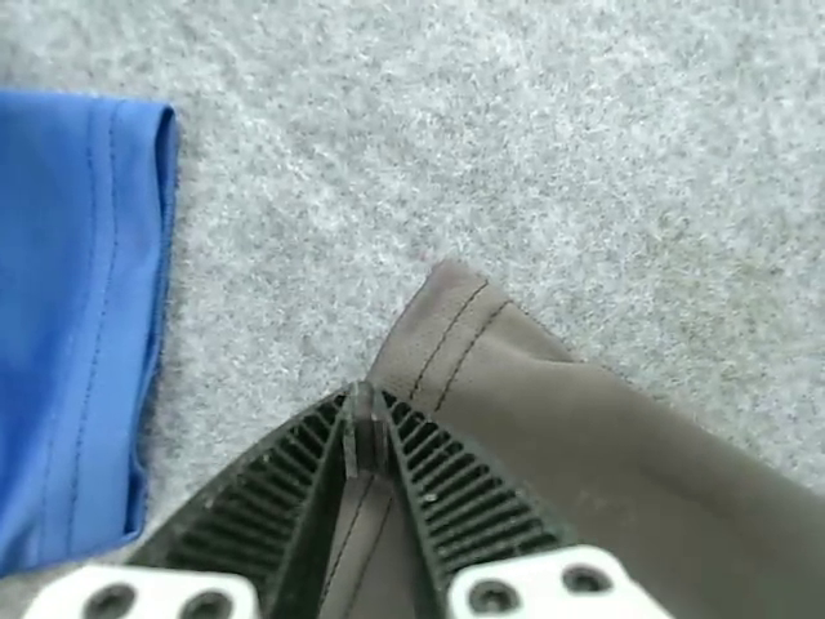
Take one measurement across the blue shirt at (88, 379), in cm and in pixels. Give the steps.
True size ≈ 10.3 cm
Opposite edges: (88, 96), (88, 556)
Size in pixels = 556 - 96 = 460 px
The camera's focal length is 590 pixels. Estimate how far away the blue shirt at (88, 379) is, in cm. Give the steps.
Depth = focal length * true size / size in pixels = 590 * 10.3 / 460 = 13.2 cm
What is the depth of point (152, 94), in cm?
14.3
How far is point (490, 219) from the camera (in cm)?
14.7
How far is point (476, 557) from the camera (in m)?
0.08
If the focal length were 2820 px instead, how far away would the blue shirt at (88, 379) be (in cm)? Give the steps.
Depth = focal length * true size / size in pixels = 2820 * 10.3 / 460 = 63.1 cm
